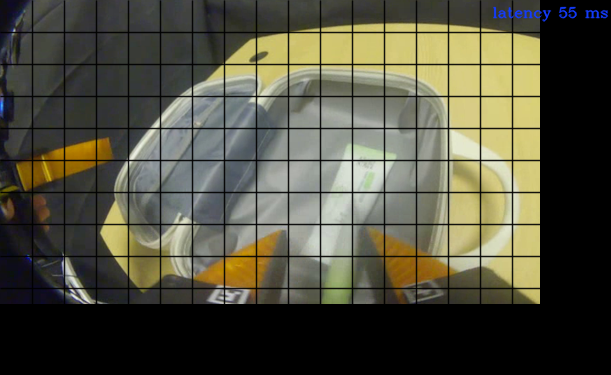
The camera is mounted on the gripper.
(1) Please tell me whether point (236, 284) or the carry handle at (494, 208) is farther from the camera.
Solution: the carry handle at (494, 208)
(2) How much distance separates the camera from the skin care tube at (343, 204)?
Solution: 20.8 centimeters
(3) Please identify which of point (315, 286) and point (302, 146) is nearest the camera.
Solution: point (315, 286)
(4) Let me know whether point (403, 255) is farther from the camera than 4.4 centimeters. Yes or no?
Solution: yes
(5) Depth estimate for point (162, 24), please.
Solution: 69.6 centimeters
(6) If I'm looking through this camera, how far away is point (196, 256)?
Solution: 19.0 centimeters
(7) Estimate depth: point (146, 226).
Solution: 26.5 centimeters
